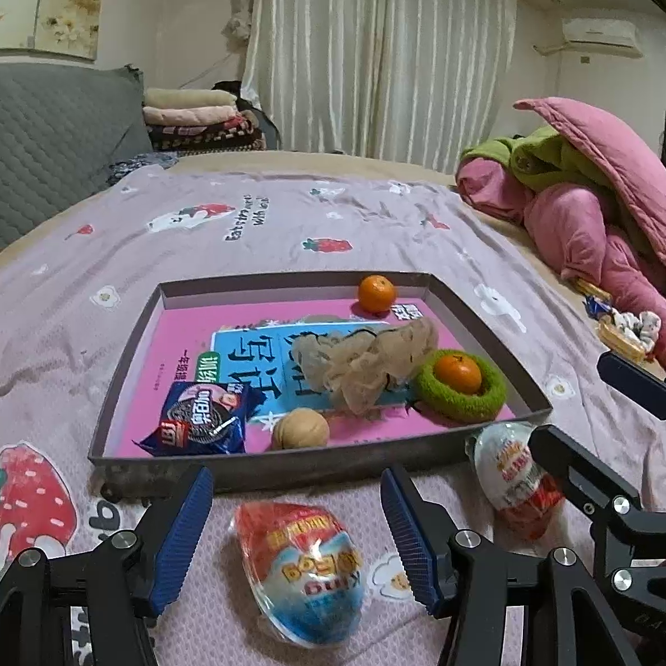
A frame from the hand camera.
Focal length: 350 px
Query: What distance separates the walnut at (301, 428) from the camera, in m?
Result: 0.187 m
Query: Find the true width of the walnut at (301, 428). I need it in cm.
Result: 3.2 cm
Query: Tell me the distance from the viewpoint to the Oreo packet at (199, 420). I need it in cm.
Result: 18.9 cm
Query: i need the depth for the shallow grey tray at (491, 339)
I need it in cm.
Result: 27.2 cm
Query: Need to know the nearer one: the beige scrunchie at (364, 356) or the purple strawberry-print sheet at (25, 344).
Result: the beige scrunchie
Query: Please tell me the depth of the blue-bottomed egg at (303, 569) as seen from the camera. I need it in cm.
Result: 12.3 cm
